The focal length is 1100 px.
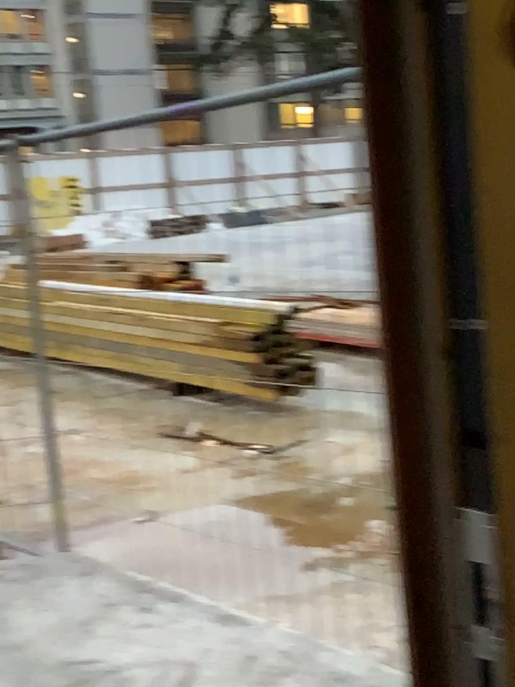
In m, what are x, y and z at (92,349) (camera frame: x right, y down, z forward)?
(-0.62, 0.02, 4.12)

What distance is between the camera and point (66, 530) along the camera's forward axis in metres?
4.54

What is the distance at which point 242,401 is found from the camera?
3.55m

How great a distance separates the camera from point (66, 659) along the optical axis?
11.1 ft

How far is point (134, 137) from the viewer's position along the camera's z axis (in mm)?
3689

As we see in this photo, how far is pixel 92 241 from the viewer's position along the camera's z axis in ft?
13.0

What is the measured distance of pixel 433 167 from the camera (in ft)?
2.82

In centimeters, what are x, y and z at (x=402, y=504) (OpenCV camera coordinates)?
(12, 13, 92)

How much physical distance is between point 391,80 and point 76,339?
3.40m

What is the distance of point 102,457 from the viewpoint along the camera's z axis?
4239mm

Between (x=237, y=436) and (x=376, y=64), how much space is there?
276 cm

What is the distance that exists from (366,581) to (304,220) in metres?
1.22

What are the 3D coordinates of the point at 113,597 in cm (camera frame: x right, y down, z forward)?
(-52, 92, 395)

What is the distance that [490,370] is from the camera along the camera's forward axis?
901 mm

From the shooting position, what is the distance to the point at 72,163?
401cm
